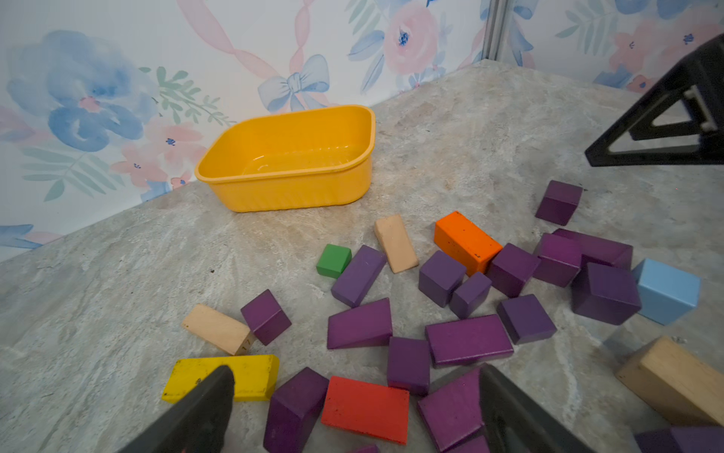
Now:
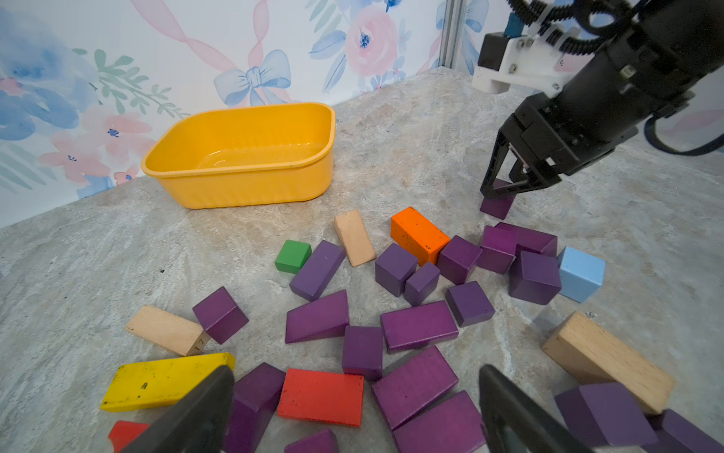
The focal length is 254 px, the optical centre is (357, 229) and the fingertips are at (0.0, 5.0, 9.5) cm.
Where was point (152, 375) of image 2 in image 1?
[204, 371]
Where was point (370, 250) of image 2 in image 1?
[412, 257]
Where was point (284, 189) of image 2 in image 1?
[324, 193]
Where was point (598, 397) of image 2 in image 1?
[694, 442]
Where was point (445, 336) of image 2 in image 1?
[498, 354]
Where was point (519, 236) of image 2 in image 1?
[585, 245]
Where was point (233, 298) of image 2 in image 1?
[277, 301]
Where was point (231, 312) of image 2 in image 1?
[276, 314]
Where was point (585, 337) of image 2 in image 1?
[676, 369]
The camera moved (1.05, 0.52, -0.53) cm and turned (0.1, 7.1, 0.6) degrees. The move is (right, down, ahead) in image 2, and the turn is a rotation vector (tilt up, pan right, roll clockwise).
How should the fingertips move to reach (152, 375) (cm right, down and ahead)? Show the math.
In image 1: (204, 371)
Lens distortion: small
Without the rotation = (204, 371) rotated by (-0.1, -7.1, -0.6) degrees = (159, 386)
Parallax in y = 386 - 375 = 11 px
Pixels from centre = 386 - 229 = 157 px
Depth = (focal length * move down - pixels from centre * move ahead) / parallax = (254 * 0.52 - 157 * (-0.53)) / 11 = (132.08 - (-83.21)) / 11 = 215.29 / 11 = 19.6 cm
Right of the camera ≈ -15.9 cm
Down from the camera ≈ 10.6 cm
Offset = (right, down, depth) - fingertips = (-15.9, 10.6, 19.6) - (0.0, 5.0, 9.5) = (-15.9, 5.6, 10.1) cm
Is that point where the fingertips would close? no
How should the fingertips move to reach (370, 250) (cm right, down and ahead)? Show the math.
In image 1: (412, 257)
Lens distortion: small
Without the rotation = (412, 257) rotated by (-0.1, -7.1, -0.6) degrees = (380, 257)
Parallax in x = 380 - 370 = 10 px
Pixels from centre = 380 - 357 = 23 px
Depth = (focal length * move right - pixels from centre * move ahead) / parallax = (254 * 1.05 - 23 * (-0.53)) / 10 = (266.7 - (-12.19)) / 10 = 278.89 / 10 = 27.9 cm
Right of the camera = (x - centre x) * depth / focal length = (370 - 357) * 27.9 / 254 = 1.4 cm
Down from the camera = (y - centre y) * depth / focal length = (250 - 229) * 27.9 / 254 = 2.3 cm
Offset = (right, down, depth) - fingertips = (1.4, 2.3, 27.9) - (0.0, 5.0, 9.5) = (1.4, -2.7, 18.4) cm
Is that point where the fingertips would close? no
